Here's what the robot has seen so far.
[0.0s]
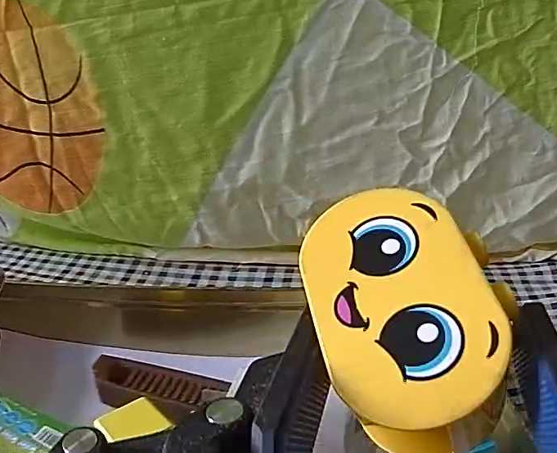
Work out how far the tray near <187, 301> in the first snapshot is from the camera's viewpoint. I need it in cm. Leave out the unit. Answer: 27.7
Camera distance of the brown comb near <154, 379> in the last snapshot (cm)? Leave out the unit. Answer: 24.7
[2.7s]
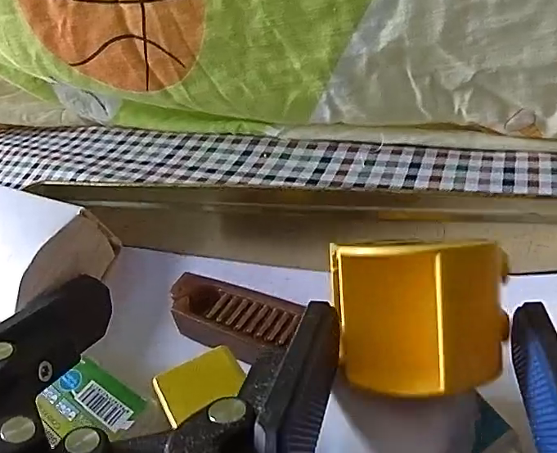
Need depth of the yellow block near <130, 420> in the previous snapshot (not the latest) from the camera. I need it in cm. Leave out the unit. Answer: 20.2
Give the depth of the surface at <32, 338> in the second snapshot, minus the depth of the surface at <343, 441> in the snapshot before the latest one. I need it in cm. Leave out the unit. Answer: -5.8
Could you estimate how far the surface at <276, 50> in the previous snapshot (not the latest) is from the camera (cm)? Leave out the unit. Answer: 32.4
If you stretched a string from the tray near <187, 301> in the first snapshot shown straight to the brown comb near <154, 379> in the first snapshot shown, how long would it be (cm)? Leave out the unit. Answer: 4.9
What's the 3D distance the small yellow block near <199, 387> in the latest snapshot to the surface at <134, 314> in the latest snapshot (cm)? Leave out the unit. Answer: 8.2
